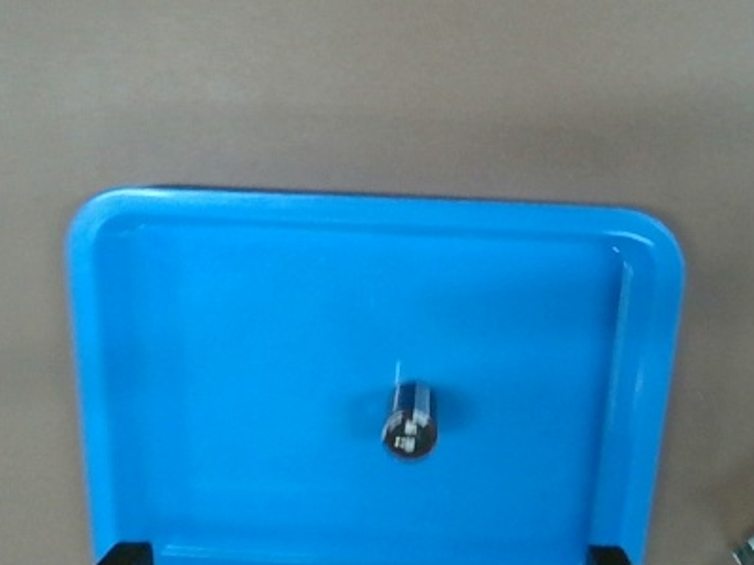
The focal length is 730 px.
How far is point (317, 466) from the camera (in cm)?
45.7
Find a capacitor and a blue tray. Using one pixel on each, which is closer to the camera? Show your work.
Capacitor: at (409, 420), depth ≈ 39.5 cm
Blue tray: at (185, 396), depth ≈ 44.6 cm
Comparison: 39.5 < 44.6
Answer: capacitor
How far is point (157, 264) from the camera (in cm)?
42.4
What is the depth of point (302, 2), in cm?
38.7
